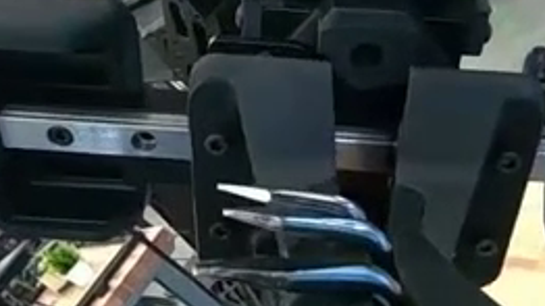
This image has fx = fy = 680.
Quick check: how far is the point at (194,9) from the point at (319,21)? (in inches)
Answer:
3.8in.
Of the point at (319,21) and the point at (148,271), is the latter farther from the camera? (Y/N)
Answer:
Y.
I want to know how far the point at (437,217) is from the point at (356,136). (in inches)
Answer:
1.1in.
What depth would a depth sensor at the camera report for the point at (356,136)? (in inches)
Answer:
6.2in.
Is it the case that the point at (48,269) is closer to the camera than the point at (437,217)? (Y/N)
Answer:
N.
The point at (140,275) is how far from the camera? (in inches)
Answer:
73.6in.
